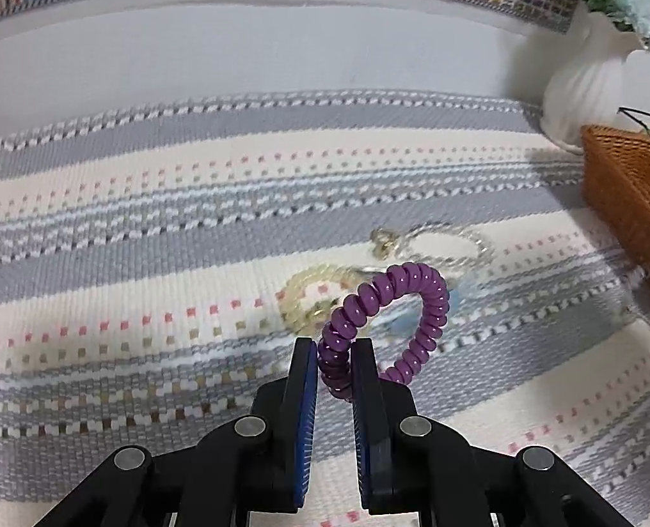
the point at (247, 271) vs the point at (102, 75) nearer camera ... point at (247, 271)
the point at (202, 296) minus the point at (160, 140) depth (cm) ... -7
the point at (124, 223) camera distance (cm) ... 24
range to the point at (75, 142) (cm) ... 28
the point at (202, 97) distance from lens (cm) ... 33
